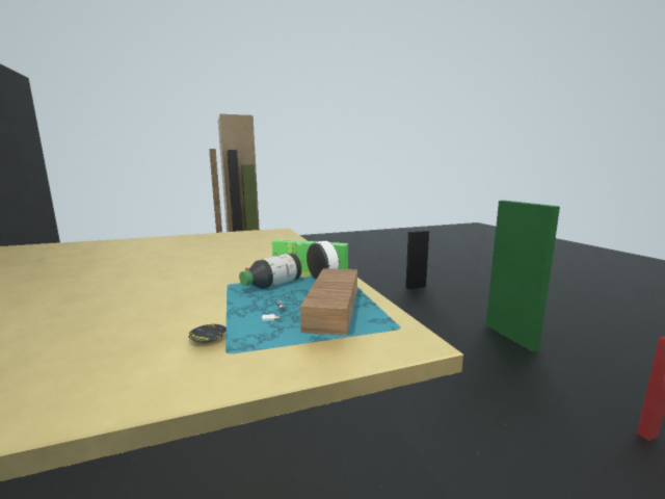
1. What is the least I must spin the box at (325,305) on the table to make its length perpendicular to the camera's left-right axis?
8°
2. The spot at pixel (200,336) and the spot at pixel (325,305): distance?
19.2 centimetres
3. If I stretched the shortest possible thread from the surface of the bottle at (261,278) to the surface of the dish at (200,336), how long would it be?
14.9 centimetres
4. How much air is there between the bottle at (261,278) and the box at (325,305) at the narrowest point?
6.3 centimetres
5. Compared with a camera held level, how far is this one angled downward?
13°
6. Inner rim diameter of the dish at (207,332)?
5.1 centimetres
